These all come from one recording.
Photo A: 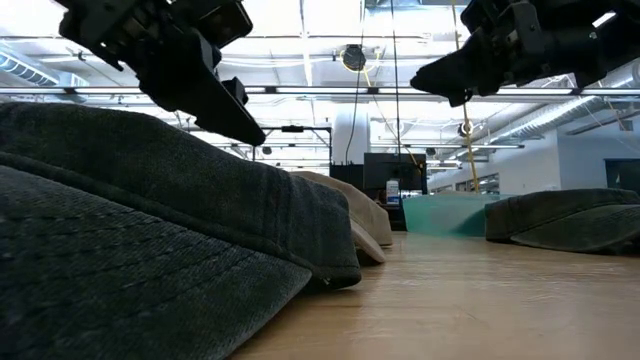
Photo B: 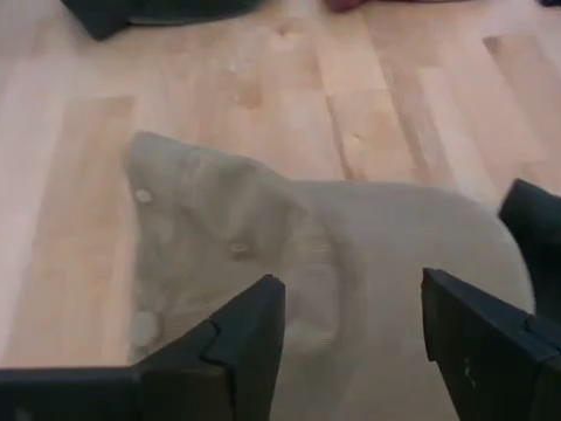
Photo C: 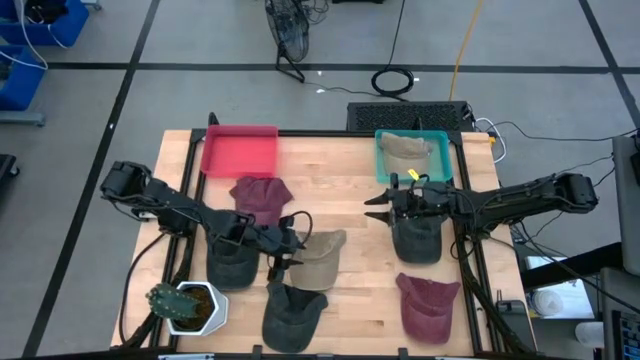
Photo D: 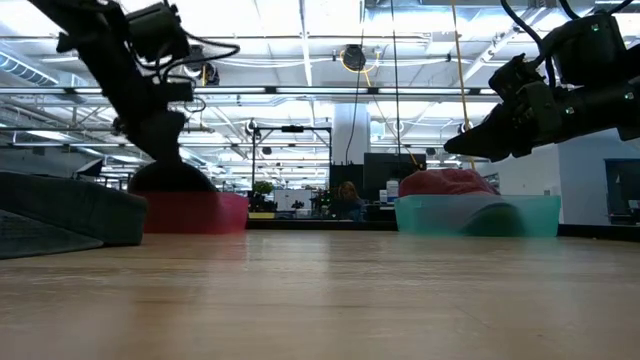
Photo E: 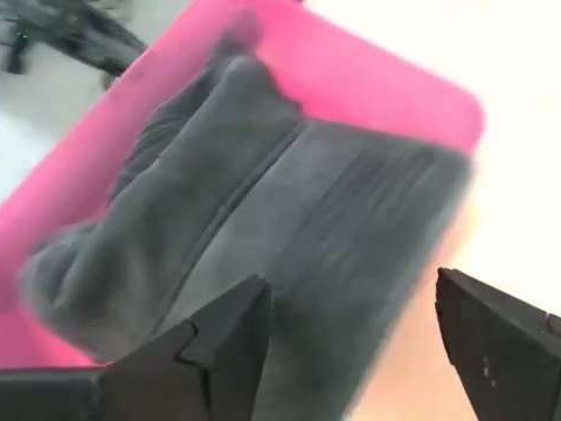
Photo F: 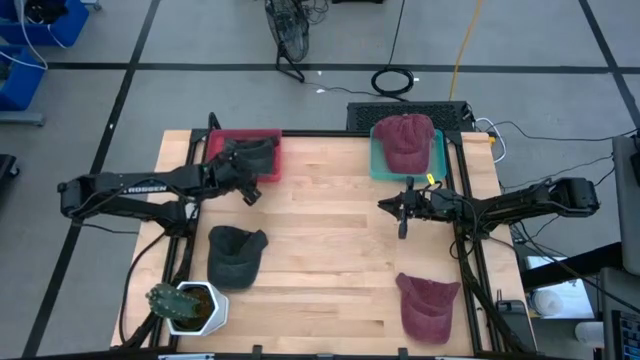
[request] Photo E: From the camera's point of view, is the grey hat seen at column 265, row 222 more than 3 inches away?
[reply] Yep
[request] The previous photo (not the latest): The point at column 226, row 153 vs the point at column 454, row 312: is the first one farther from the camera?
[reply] Yep
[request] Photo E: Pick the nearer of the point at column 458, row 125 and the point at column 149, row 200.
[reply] The point at column 149, row 200 is closest.
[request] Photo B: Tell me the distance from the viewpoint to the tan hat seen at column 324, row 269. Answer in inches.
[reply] Maybe 6.8 inches.
